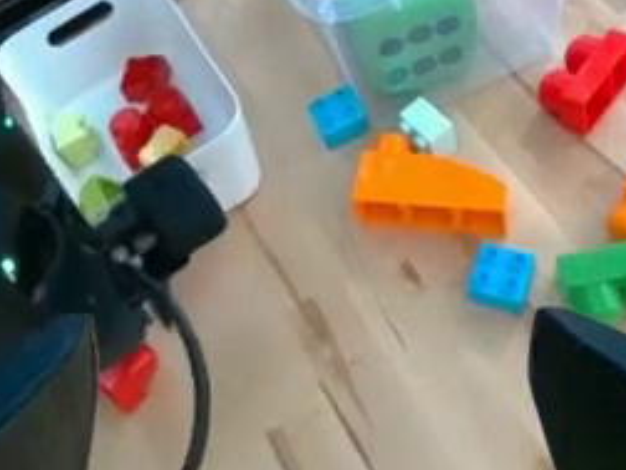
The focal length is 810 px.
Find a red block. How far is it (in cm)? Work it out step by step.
Pixel: (582, 88)
Opposite edges: (558, 117), (622, 32)
Span in the image = sqrt((622 - 558)^2 + (117 - 32)^2) = 106 px
Physical span: about 6.7 cm
Distance = focal length * physical span / span in the image = 810 * 6.7 / 106 = 51.2 cm
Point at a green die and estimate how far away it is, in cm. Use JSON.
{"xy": [416, 41], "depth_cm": 49.7}
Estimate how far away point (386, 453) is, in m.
0.459
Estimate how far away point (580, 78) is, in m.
0.507
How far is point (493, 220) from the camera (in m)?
0.491
